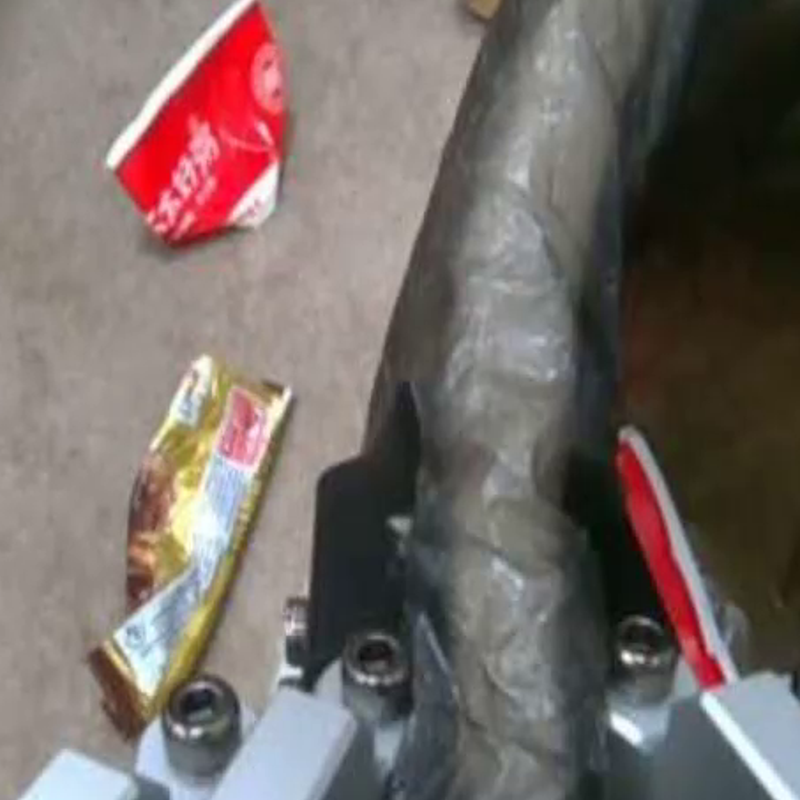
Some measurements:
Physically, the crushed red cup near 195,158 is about 14.6 cm in length.
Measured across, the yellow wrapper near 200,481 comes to 6.3 cm.
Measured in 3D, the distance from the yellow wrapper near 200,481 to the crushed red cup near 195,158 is 20.7 cm.
